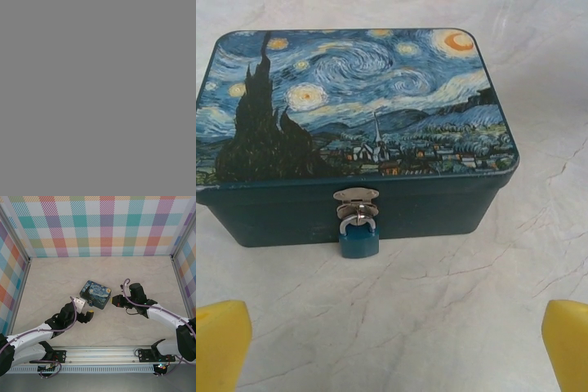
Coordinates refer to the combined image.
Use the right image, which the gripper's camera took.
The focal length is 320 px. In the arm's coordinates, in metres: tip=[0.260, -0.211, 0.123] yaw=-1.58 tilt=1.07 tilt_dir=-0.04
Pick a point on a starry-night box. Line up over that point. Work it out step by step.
Starry-night box: at (350, 107)
Spot straight below the gripper: (384, 367)
Gap right in the picture ≈ -0.023 m
Gap up in the picture ≈ 0.120 m
Picture right, in the arm's axes = (cos(yaw), sin(yaw)) = (cos(-1.58), sin(-1.58)) = (-0.009, -1.000)
Picture up, in the arm's axes = (-sin(yaw), cos(yaw)) = (1.000, -0.009)
Move = gap right × picture right + gap up × picture up = -0.023 × (-0.009, -1.000) + 0.120 × (1.000, -0.009) = (0.120, 0.022) m
Goal = tip + move = (0.260, -0.211) + (0.120, 0.022) = (0.380, -0.189) m
Length of the move = √(0.120² + 0.022²) = 0.122 m
Lined up to begin with (within 0.02 m)? 0.122 ≥ 0.02, so no
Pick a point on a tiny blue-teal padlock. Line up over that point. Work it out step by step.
Tiny blue-teal padlock: at (358, 240)
Spot straight below the gripper: (384, 367)
Gap right in the picture ≈ -0.017 m
Gap up in the picture ≈ 0.065 m
Picture right, in the arm's axes = (cos(yaw), sin(yaw)) = (cos(-1.58), sin(-1.58)) = (-0.009, -1.000)
Picture up, in the arm's axes = (-sin(yaw), cos(yaw)) = (1.000, -0.009)
Move = gap right × picture right + gap up × picture up = -0.017 × (-0.009, -1.000) + 0.065 × (1.000, -0.009) = (0.065, 0.016) m
Goal = tip + move = (0.260, -0.211) + (0.065, 0.016) = (0.325, -0.195) m
Length of the move = √(0.065² + 0.016²) = 0.067 m
Lined up to begin with (within 0.02 m)? 0.067 ≥ 0.02, so no
